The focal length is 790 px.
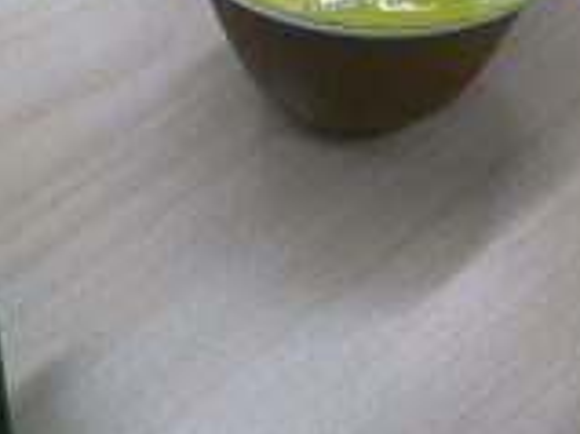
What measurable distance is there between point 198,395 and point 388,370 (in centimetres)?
2.6

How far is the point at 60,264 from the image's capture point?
11.5cm

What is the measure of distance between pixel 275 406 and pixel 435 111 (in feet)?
0.16

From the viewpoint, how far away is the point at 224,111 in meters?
0.13

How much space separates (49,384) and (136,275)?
1.9 cm

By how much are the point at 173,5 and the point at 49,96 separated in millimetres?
27

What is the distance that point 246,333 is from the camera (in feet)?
0.36

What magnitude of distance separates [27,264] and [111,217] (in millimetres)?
14

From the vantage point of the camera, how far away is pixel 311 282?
113mm

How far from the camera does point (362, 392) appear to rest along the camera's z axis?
4.12 inches

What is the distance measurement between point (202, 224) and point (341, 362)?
3.0 centimetres

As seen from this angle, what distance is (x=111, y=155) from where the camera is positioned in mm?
125

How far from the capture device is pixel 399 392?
0.10 meters

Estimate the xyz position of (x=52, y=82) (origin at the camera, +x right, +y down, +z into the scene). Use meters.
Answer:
(-0.039, -0.022, 0.132)

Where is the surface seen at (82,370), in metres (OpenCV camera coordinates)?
(-0.028, 0.021, 0.107)

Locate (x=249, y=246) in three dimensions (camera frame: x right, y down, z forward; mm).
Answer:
(-6, 4, 116)

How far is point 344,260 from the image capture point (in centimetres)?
11.5

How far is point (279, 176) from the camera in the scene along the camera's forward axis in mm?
122
